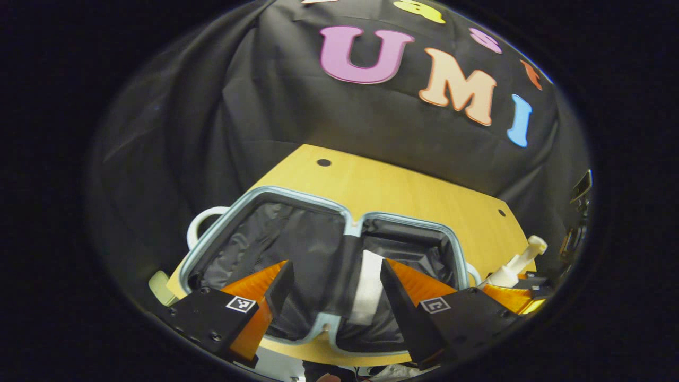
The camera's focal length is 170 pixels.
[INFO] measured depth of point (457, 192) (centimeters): 58.4
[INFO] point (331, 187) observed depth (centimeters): 49.5
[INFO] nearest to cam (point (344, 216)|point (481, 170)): point (344, 216)
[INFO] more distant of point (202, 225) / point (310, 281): point (202, 225)
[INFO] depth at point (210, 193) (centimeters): 65.6
